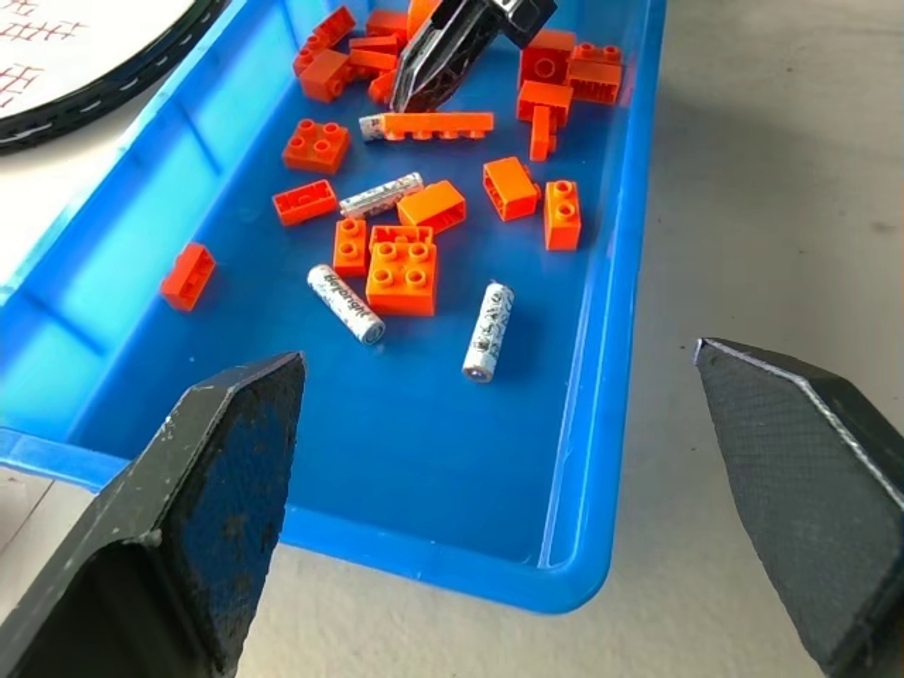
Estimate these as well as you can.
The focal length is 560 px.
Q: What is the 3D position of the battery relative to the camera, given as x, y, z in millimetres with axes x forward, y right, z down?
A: (261, -59, -28)
